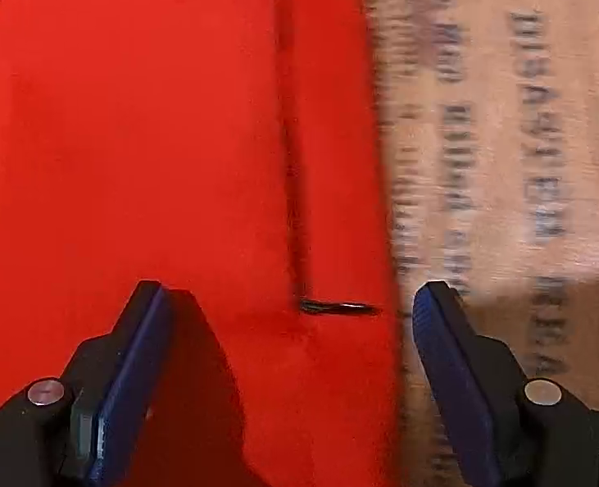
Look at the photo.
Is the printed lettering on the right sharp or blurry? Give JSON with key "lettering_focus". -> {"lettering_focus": "blurry"}
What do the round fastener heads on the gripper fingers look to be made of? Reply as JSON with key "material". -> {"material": "metal"}
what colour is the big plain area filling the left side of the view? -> bright red
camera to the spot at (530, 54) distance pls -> 117 mm
